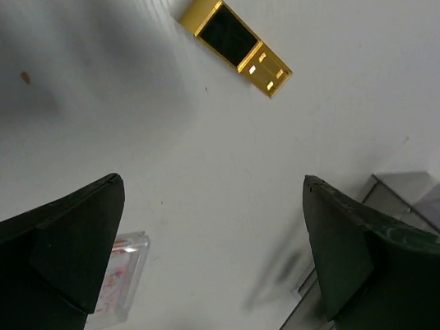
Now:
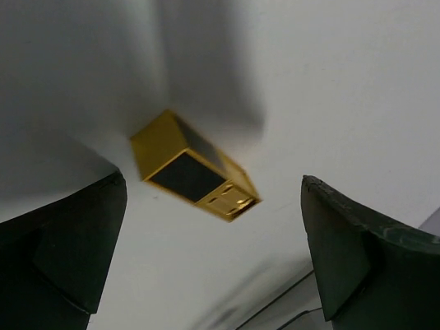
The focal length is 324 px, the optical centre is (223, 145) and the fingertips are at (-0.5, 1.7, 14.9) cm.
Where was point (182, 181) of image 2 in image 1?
[223, 40]
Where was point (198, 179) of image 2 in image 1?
[236, 39]
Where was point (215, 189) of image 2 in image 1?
[251, 53]
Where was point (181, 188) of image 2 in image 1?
[223, 49]
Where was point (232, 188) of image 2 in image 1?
[266, 53]
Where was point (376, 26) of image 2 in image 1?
out of view
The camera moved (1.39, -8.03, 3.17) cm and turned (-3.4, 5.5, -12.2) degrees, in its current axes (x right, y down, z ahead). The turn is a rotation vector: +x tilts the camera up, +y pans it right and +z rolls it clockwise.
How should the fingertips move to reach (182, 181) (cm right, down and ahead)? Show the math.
Match in image 1: (223, 40)
Lens distortion: small
Corrected for the turn = (223, 40) rotated by (3.4, -5.5, 12.2) degrees = (217, 17)
Disparity in y = 17 − 181 = -164 px
Pixels from centre = 17 − 145 = -128 px
Depth = (focal length × move down − pixels from centre × move ahead) ÷ disparity = (324 × (-8.03) − (-128) × 3.17) ÷ (-164) = (-2601.72 − (-405.76)) ÷ (-164) = -2195.96 ÷ (-164) = 13.4 cm
Right of the camera = (x − centre x) × depth ÷ focal length = (182 − 223) × 13.4 ÷ 324 = -1.7 cm
Down from the camera = (y − centre y) × depth ÷ focal length = (181 − 145) × 13.4 ÷ 324 = 1.5 cm
Offset = (right, down, depth) − fingertips = (-1.7, 1.5, 13.4) − (-0.5, 1.7, 14.9) = (-1.2, -0.2, -1.5) cm
Would the fingertips close on that exact spot? maybe
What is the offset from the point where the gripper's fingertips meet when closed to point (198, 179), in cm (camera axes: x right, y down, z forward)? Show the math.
Match in image 1: (236, 39)
Lens distortion: small
Corrected for the turn = (236, 39) rotated by (3.4, -5.5, 12.2) degrees = (230, 20)
Disparity in y = 20 − 179 = -159 px
Pixels from centre = 20 − 145 = -125 px
Depth = (focal length × move down − pixels from centre × move ahead) ÷ disparity = (324 × (-8.03) − (-125) × 3.17) ÷ (-159) = (-2601.72 − (-396.25)) ÷ (-159) = -2205.47 ÷ (-159) = 13.9 cm
Right of the camera = (x − centre x) × depth ÷ focal length = (198 − 223) × 13.9 ÷ 324 = -1.1 cm
Down from the camera = (y − centre y) × depth ÷ focal length = (179 − 145) × 13.9 ÷ 324 = 1.5 cm
Offset = (right, down, depth) − fingertips = (-1.1, 1.5, 13.9) − (-0.5, 1.7, 14.9) = (-0.6, -0.2, -1.0) cm
Would the fingertips close on that exact spot? maybe
